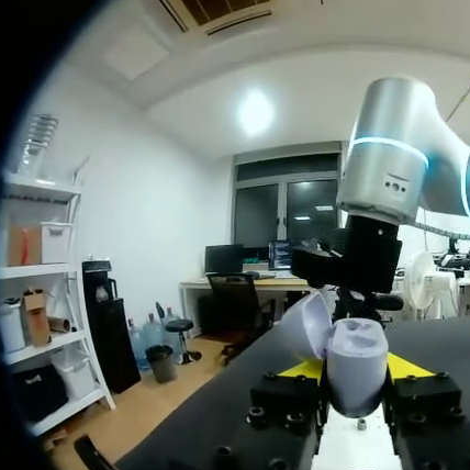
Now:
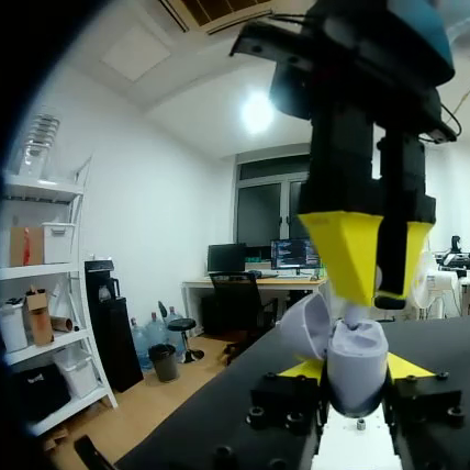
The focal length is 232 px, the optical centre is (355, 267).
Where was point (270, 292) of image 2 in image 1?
[268, 293]
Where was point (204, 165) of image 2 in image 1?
[202, 165]
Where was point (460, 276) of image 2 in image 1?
[458, 276]
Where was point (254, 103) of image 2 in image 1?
[252, 104]
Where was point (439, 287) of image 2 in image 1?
[437, 287]
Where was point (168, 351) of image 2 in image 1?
[165, 353]
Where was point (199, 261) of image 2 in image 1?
[196, 262]
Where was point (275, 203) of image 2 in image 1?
[272, 204]
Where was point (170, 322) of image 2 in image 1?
[168, 323]
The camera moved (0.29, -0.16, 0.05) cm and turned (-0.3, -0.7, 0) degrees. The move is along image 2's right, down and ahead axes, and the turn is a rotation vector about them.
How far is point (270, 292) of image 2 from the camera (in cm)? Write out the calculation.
Match in image 1: (268, 293)
Lens distortion: too large to triangulate
Depth by eye ~ 219.0 cm
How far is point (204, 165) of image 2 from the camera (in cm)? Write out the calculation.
Match in image 1: (202, 165)
Lens distortion: too large to triangulate
Depth by eye ~ 244.9 cm
